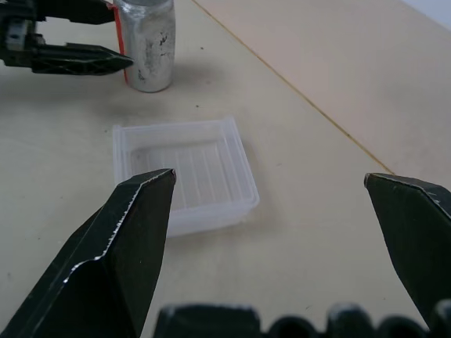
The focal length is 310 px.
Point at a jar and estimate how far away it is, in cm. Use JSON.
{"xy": [145, 19], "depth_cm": 27.1}
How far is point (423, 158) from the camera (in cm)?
35.4
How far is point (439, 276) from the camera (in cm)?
6.8
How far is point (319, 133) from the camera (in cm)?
34.8
